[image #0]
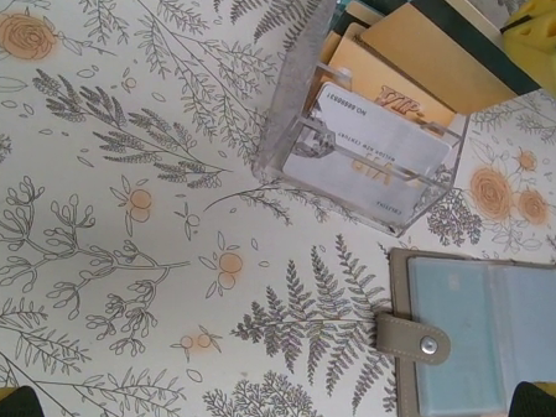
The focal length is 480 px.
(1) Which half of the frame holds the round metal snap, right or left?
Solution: right
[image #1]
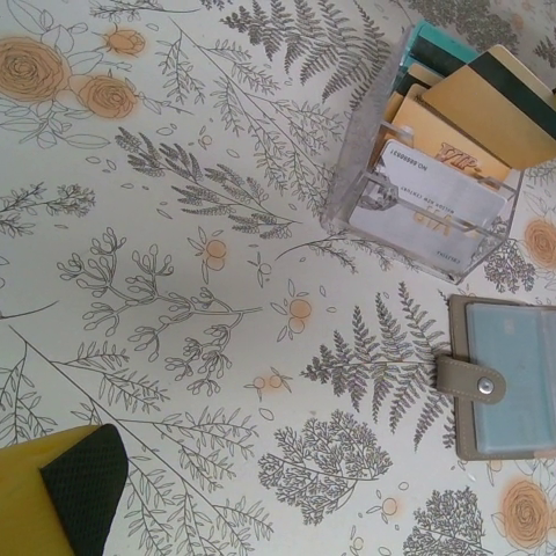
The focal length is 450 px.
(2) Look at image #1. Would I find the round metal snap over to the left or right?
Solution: right
